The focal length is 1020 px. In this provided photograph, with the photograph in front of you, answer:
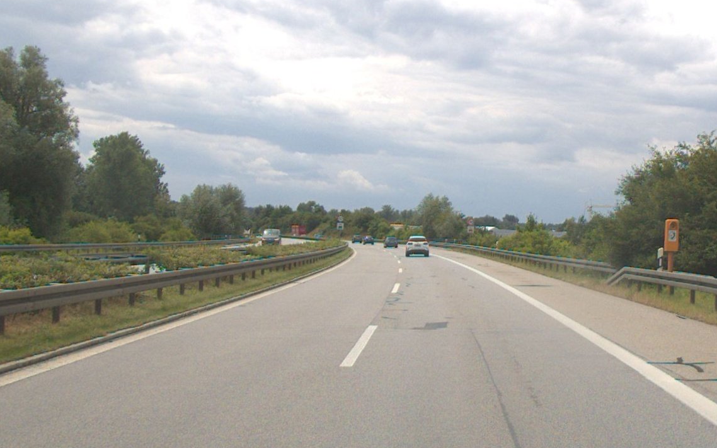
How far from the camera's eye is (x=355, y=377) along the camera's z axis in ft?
38.4

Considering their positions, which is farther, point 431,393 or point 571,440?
point 431,393

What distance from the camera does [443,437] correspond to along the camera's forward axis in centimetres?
805

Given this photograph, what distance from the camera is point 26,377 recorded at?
12.2 m

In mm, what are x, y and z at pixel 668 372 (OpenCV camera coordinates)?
(3589, 1644, 11521)

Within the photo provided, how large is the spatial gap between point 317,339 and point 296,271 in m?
28.4

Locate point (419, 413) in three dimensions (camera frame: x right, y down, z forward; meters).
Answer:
(0.56, 1.64, 9.24)

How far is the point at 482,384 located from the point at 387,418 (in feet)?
7.71

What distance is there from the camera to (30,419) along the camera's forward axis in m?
9.19

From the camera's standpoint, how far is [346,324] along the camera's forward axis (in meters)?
19.6

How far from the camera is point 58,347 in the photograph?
14211 millimetres

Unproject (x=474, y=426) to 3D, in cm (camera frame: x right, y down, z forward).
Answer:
(96, 161, 842)

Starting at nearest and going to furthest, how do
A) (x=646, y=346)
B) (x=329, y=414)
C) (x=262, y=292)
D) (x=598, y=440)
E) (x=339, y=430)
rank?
1. (x=598, y=440)
2. (x=339, y=430)
3. (x=329, y=414)
4. (x=646, y=346)
5. (x=262, y=292)

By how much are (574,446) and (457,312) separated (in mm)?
14729

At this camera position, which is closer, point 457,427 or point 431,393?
point 457,427

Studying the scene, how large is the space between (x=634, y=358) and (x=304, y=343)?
5208 mm

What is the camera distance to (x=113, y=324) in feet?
56.7

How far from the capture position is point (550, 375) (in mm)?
11508

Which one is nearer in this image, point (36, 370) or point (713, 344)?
point (36, 370)

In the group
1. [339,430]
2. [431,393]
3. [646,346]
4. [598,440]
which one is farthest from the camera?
[646,346]

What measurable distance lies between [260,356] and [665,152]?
21348mm

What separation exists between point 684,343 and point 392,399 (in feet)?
21.6

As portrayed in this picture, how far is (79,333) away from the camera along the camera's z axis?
15613mm
